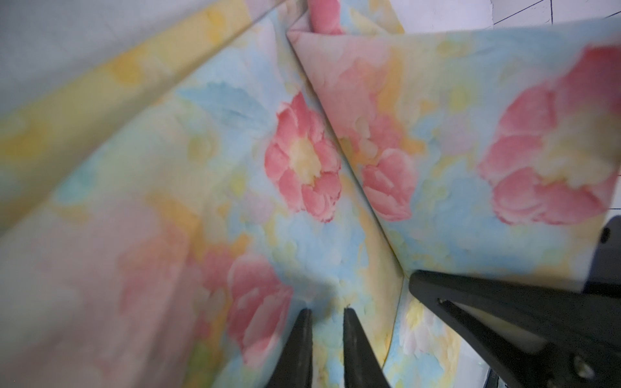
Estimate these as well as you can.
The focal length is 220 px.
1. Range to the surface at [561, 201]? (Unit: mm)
It's about 71 mm away.
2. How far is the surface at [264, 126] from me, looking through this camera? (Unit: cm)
It's roughly 8.3 cm from the lens.
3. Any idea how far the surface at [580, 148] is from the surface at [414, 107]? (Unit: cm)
About 4.7 cm, straight-line.
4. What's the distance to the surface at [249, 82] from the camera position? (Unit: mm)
I'd estimate 78 mm.
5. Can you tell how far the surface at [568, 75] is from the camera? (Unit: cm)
The surface at [568, 75] sits about 5.6 cm away.
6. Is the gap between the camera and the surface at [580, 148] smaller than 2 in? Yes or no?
no
